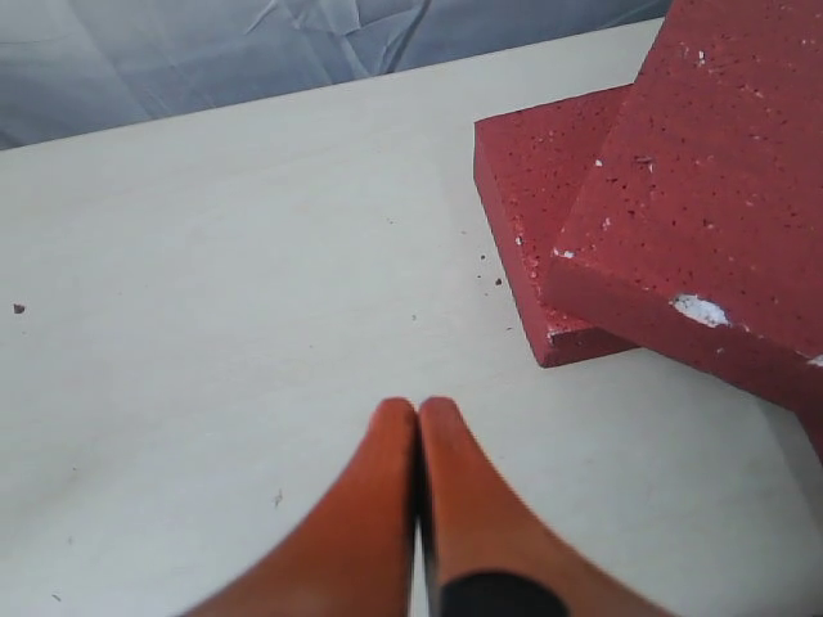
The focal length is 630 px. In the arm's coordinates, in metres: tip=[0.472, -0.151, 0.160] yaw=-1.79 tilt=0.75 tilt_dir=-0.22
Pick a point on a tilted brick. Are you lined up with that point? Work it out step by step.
Tilted brick: at (720, 169)
Spot straight below the gripper: (414, 504)
Offset right in the image ~ 0.113 m
Offset up in the image ~ 0.112 m
Image right, in the arm's axes = (cos(yaw), sin(yaw)) = (cos(-1.79), sin(-1.79)) = (-0.217, -0.976)
Image up, in the arm's axes = (-sin(yaw), cos(yaw)) = (0.976, -0.217)
Move = offset right * image right + offset up * image up = 0.113 * (-0.217, -0.976) + 0.112 * (0.976, -0.217) = (0.085, -0.135) m
Target = tip + move = (0.472, -0.151) + (0.085, -0.135) = (0.557, -0.286) m
Distance to move = sqrt(0.085**2 + (-0.135)**2) = 0.160 m
Lined up (within 0.02 m)? 0.160 >= 0.02, so no
